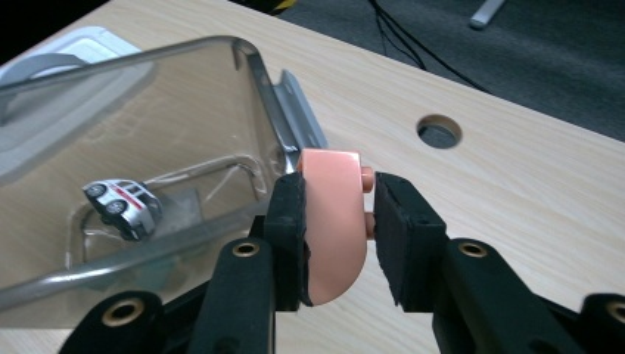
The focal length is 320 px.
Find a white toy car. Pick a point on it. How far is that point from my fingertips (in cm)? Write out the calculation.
Where the fingertips would meet: at (337, 195), depth: about 11.2 cm
White toy car: at (128, 207), depth: about 26.7 cm
Forward = object depth - fingertip depth = 26.7 - 11.2 = 15.5 cm
Right of the fingertips: about -16.2 cm
Down from the fingertips: about 1.9 cm
Total distance = sqrt(forward^2 + right^2 + down^2) = sqrt(15.5^2 + (-16.2)^2 + 1.9^2) = 22.5 cm
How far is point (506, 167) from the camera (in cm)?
32.5
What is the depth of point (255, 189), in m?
0.320
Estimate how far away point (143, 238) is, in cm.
29.0
